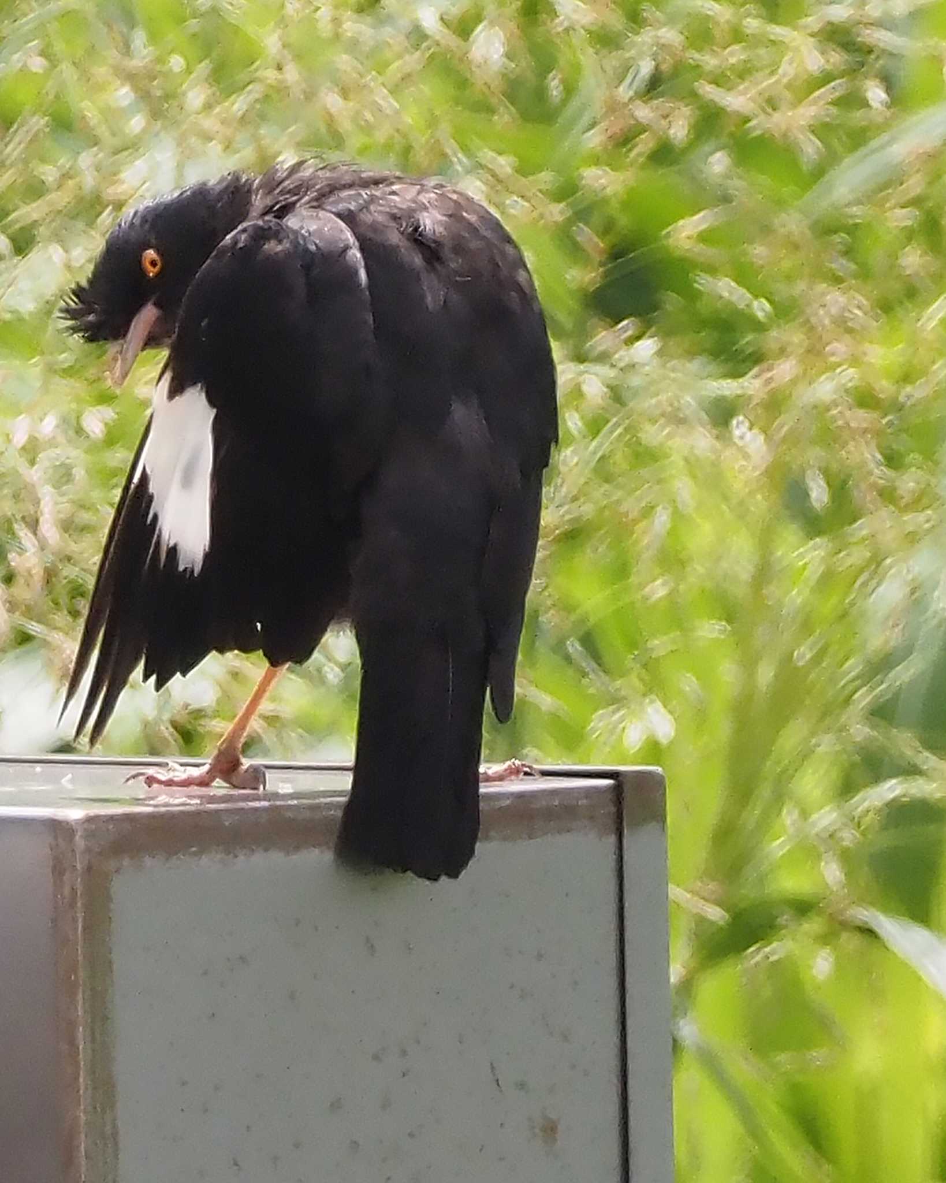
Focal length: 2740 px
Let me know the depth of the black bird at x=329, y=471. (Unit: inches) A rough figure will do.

33

